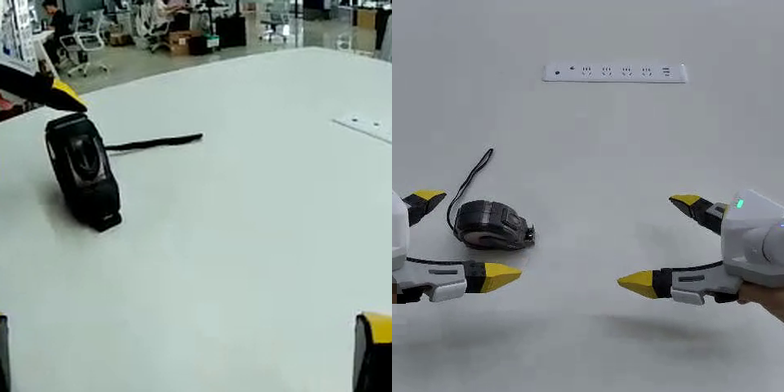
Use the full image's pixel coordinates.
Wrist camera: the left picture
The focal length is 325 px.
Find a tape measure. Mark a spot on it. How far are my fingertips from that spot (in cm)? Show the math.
Where the fingertips would meet: pixel (195, 315), depth ≈ 12.5 cm
Tape measure: pixel (85, 170), depth ≈ 26.5 cm
Forward = object depth - fingertip depth = 26.5 - 12.5 = 14.0 cm
Right of the fingertips ≈ -8.9 cm
Down from the fingertips ≈ -5.9 cm
Straight-line distance = sqrt(forward^2 + right^2 + down^2) = sqrt(14.0^2 + (-8.9)^2 + (-5.9)^2) = 17.6 cm
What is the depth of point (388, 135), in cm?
39.1
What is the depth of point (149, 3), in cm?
512.7
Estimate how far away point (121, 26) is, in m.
5.56
